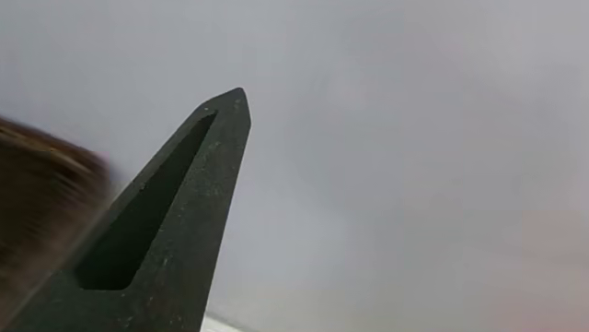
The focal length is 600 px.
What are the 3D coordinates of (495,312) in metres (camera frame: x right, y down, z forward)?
(0.108, 0.079, 0.311)

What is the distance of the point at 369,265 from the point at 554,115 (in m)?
0.14

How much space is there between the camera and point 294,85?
0.28 m

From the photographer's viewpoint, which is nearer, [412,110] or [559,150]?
[559,150]

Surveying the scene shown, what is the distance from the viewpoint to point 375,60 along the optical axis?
0.25 meters

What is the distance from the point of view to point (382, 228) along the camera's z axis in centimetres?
31.1

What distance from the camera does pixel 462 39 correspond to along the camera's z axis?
0.753 ft

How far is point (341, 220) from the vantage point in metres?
0.32

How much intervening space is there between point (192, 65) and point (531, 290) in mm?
202

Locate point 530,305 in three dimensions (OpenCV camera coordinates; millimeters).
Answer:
(122, 73, 297)

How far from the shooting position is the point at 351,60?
260 millimetres

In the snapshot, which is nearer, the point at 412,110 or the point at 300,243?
the point at 412,110

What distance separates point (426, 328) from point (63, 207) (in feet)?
0.68

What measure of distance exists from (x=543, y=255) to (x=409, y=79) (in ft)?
0.36

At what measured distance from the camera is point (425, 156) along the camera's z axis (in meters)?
0.27

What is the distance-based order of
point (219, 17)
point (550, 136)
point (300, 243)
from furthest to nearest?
point (300, 243)
point (219, 17)
point (550, 136)

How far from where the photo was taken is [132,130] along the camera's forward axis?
35.3 cm

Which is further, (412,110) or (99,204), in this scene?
(99,204)

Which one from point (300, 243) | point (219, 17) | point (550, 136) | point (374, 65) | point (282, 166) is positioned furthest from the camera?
point (300, 243)

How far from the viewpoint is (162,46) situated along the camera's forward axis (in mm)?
305

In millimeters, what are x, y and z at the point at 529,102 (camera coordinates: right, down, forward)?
(96, -26, 232)

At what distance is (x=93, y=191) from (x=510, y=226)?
0.23 meters

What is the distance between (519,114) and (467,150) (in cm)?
3.1
